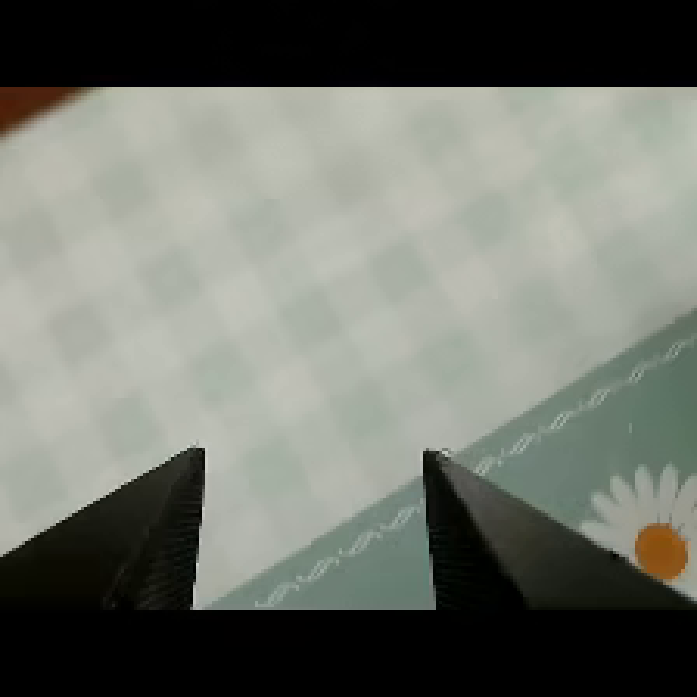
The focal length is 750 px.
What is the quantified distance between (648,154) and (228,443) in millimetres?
400

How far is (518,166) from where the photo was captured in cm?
58.8

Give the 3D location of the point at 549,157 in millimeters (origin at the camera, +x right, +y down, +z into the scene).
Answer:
(177, -161, 589)

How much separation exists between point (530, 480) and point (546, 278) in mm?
156

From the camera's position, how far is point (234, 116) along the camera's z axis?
582mm

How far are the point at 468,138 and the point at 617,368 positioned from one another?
21.3 cm

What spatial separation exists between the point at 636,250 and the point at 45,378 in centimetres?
46.3

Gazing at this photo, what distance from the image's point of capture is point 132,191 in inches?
22.56

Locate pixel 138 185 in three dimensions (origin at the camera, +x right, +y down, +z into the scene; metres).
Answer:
(-0.143, -0.135, 0.574)

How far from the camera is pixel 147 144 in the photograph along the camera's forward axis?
1.892ft

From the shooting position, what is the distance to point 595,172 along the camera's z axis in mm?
590

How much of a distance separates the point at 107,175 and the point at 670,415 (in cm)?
46.7

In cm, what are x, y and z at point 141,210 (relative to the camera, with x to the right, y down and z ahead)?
(-14.0, -11.5, 57.2)

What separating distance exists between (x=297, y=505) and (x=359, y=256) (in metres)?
0.194

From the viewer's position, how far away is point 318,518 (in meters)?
0.546

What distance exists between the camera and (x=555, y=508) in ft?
1.812

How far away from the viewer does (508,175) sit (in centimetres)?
58.7

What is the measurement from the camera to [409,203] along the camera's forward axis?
0.581 metres
